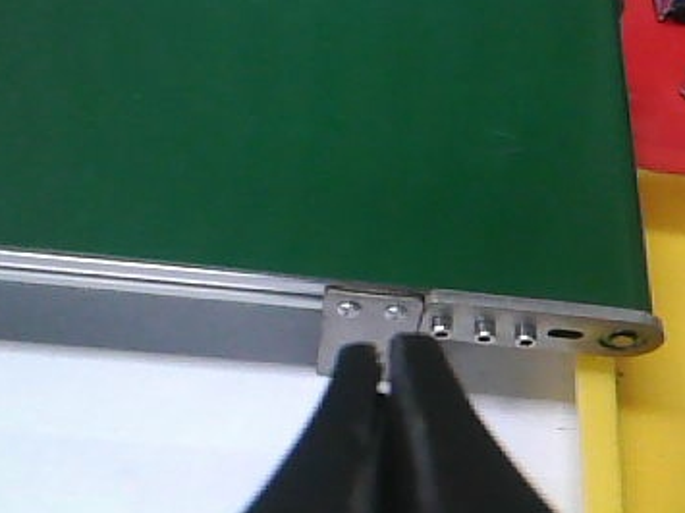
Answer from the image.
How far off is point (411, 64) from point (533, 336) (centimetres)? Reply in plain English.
Somewhere around 11.4 centimetres.
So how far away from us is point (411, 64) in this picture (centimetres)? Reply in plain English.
Somewhere near 35.8 centimetres.
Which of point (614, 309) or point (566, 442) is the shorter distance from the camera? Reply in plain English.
Closer: point (614, 309)
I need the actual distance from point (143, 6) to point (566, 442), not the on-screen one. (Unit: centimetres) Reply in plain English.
approx 23.1 centimetres
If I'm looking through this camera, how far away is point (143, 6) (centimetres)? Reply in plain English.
Its depth is about 36.2 centimetres.
